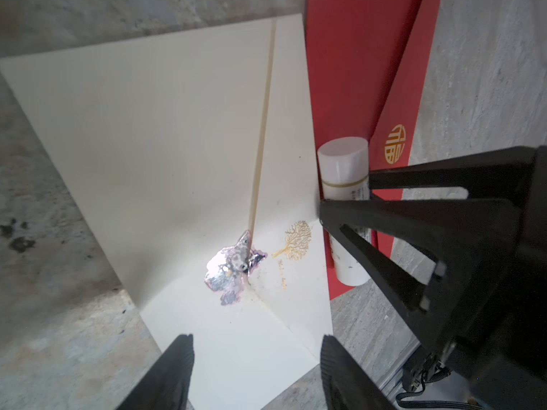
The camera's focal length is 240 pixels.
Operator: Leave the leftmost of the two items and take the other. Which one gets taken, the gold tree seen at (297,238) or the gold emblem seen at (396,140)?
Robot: the gold emblem
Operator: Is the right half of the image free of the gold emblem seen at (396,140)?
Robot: no
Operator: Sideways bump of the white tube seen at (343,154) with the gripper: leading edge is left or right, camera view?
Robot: right
